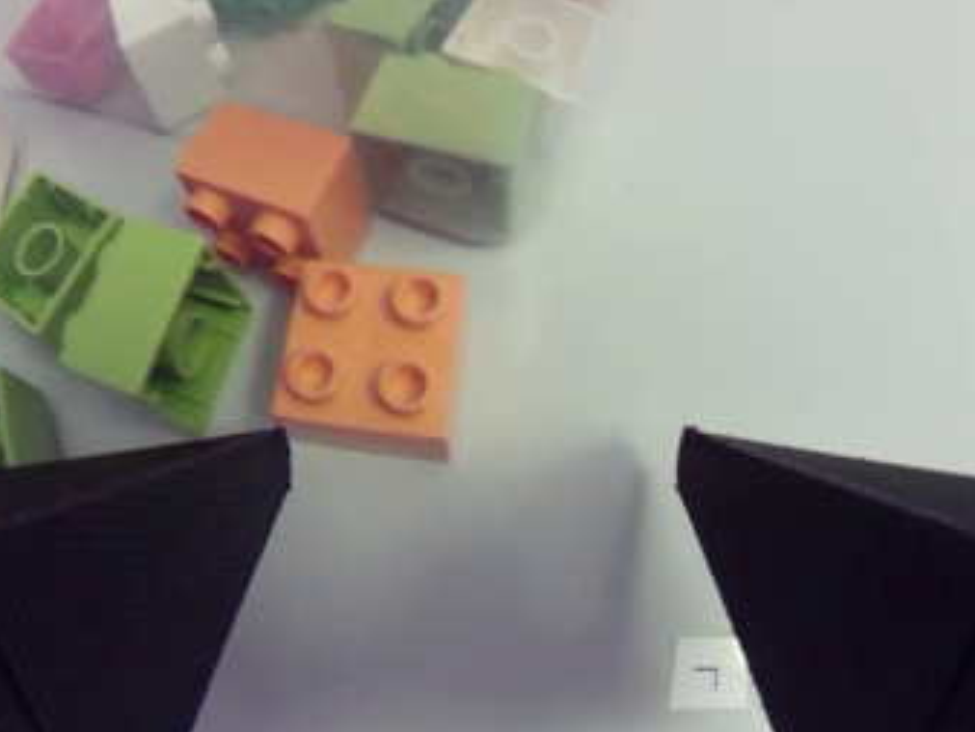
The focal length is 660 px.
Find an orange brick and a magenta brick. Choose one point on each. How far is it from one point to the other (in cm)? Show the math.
Orange brick: at (374, 334), depth ≈ 11.5 cm
Magenta brick: at (65, 47), depth ≈ 13.4 cm
Gap in the image plane ≈ 11.0 cm
Depth gap = 13.4 - 11.5 = 1.9 cm
Distance = √(gap in the image plane² + depth gap²) = √(11.0² + 1.9²) = 11.2 cm
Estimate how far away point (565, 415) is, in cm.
13.0
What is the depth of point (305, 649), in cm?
10.7
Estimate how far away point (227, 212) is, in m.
0.120
